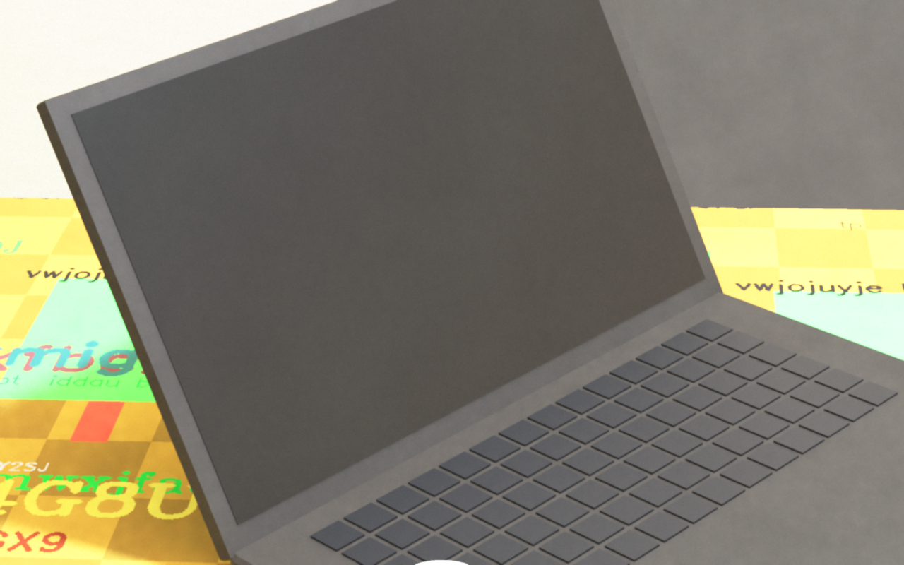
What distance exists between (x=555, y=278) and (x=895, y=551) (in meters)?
0.226

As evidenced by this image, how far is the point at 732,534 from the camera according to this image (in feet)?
2.977

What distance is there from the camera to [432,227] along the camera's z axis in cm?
99.9

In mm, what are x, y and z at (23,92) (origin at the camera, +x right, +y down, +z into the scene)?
(-744, -329, 3830)

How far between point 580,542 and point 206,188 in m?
0.215

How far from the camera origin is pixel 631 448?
3.182 feet

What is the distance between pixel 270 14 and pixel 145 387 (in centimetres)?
316.6

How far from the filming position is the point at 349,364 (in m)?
0.957

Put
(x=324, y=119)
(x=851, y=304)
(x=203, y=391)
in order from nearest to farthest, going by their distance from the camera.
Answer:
(x=203, y=391) → (x=324, y=119) → (x=851, y=304)

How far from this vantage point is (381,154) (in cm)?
98.8

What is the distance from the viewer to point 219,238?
0.926 meters

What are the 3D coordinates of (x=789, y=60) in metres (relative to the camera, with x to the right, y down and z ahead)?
(0.365, -0.240, 2.379)

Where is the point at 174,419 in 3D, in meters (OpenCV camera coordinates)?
(-0.113, 0.056, 0.898)

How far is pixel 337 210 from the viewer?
3.174 ft

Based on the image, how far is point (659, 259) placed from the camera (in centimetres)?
108.5

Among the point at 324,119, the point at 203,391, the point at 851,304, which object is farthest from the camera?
the point at 851,304

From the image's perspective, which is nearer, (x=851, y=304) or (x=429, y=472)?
(x=429, y=472)

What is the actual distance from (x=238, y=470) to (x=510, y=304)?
17.2cm

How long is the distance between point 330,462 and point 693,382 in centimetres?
18.6

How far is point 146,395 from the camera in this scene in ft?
3.449

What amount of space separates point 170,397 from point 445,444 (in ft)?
0.460

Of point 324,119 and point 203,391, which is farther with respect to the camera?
point 324,119
